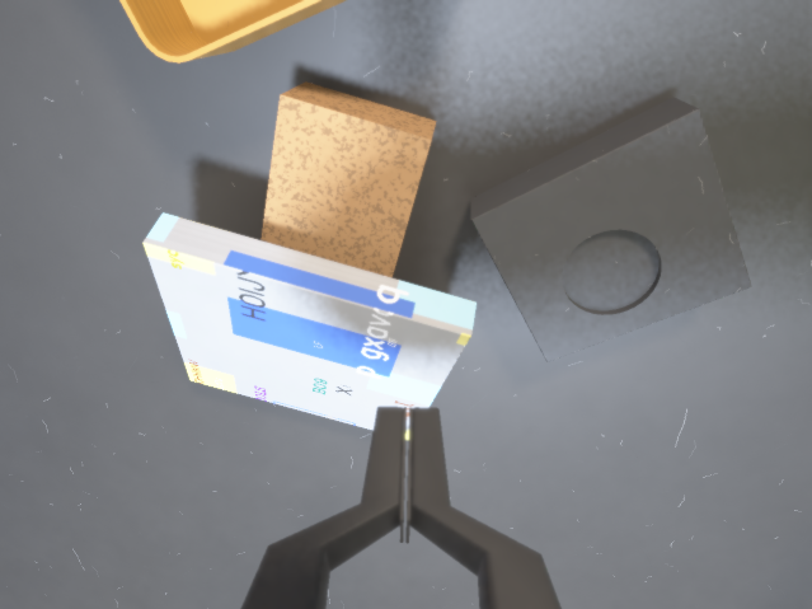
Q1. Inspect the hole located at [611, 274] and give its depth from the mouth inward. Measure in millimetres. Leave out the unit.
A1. 4

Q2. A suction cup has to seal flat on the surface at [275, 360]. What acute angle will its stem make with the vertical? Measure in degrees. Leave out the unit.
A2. 24

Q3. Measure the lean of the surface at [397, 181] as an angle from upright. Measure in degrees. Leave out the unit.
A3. 90

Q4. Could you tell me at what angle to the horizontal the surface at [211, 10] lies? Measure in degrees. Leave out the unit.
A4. 0

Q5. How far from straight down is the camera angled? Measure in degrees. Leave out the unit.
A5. 31

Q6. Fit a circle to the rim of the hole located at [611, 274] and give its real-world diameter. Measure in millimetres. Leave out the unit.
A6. 40

